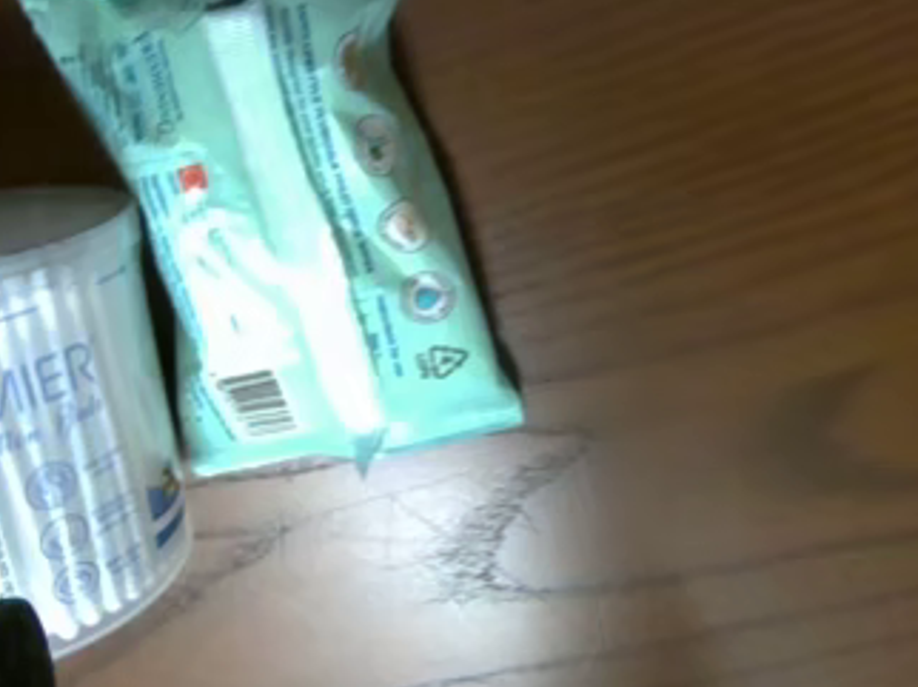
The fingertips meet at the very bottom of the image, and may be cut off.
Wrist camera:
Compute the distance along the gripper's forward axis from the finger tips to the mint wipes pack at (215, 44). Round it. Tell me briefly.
Close to 12 cm.
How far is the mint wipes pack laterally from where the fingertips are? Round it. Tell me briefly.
It's 6 cm to the left.
